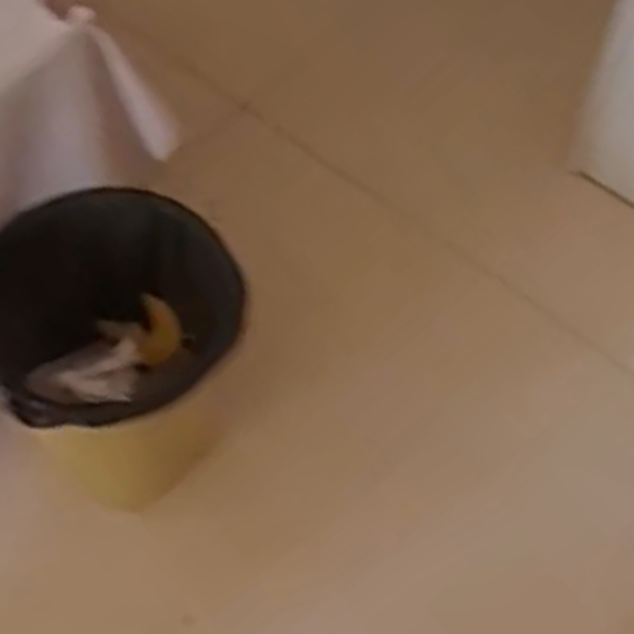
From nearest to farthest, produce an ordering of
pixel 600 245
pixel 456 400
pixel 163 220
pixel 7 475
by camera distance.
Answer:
pixel 163 220 < pixel 7 475 < pixel 456 400 < pixel 600 245

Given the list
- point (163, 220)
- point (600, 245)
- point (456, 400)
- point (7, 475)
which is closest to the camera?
point (163, 220)

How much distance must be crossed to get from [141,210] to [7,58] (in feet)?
0.711

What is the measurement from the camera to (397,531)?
3.897 feet

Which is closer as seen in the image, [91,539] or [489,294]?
[91,539]

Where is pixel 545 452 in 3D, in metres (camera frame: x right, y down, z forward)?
(0.256, 0.151, 1.275)

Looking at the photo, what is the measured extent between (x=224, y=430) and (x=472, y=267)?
0.423 metres

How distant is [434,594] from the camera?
114.4cm

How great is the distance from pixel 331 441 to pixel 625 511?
0.323 meters

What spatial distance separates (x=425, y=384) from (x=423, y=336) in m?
0.071

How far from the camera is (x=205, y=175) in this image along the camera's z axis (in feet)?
4.617

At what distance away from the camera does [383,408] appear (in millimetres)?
1297

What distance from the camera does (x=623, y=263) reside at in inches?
58.24

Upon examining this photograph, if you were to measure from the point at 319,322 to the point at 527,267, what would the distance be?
1.134 ft

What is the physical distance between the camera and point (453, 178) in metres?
1.605

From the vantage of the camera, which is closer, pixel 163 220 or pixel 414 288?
pixel 163 220

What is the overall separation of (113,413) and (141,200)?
22.1cm

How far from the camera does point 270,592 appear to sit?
3.763 ft

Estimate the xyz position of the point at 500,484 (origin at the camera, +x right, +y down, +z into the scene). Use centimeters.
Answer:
(20.0, 18.3, 124.5)

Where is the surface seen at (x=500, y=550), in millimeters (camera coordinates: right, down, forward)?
(190, 242, 1185)

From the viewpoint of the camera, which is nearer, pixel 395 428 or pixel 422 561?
pixel 422 561

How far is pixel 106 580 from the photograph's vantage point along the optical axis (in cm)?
115.1

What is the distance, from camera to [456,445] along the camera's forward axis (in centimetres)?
127.8
